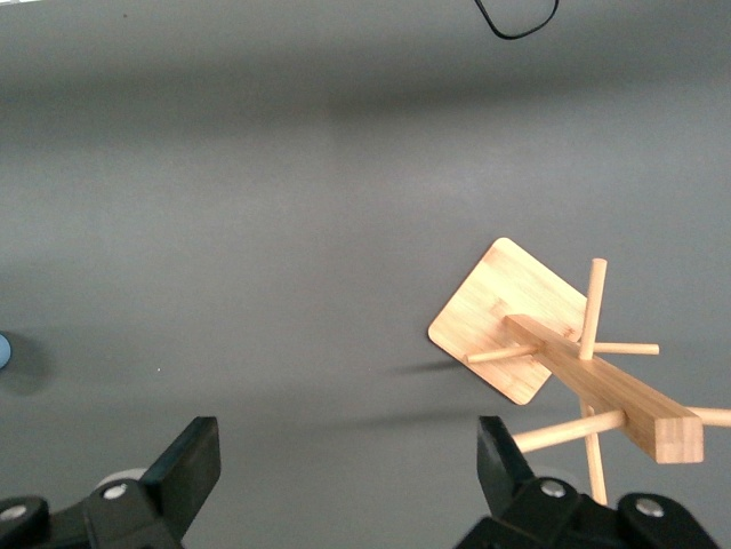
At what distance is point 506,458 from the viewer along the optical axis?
12.1 cm

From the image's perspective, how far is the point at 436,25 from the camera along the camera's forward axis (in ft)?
1.796

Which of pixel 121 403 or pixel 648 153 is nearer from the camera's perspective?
pixel 648 153

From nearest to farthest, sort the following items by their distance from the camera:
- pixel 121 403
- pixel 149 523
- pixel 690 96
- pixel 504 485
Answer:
pixel 149 523, pixel 504 485, pixel 690 96, pixel 121 403

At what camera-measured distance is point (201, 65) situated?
1.853ft

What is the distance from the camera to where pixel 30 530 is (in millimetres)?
94

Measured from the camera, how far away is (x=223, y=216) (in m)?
0.577

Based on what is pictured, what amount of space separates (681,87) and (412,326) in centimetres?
44.3

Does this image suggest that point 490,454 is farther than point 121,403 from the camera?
No

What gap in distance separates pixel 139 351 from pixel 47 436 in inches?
7.25

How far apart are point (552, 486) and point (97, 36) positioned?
2.326 ft

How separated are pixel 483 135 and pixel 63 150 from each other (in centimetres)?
55.1

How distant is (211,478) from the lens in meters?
0.146

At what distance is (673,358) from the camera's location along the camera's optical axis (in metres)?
0.562

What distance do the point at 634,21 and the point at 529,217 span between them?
26.9cm

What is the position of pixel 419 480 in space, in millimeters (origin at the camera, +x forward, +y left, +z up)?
(590, -68, -274)

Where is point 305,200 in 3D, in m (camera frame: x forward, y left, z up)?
(0.570, 0.081, 0.097)

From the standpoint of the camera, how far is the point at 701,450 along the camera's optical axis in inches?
9.32

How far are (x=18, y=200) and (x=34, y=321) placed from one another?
165 mm

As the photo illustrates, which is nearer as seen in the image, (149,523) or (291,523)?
(149,523)

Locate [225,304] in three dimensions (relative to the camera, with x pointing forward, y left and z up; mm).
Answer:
(585, 190, -38)

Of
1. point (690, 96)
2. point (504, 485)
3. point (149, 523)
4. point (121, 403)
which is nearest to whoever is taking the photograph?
point (149, 523)

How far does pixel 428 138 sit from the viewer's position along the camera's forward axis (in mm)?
557
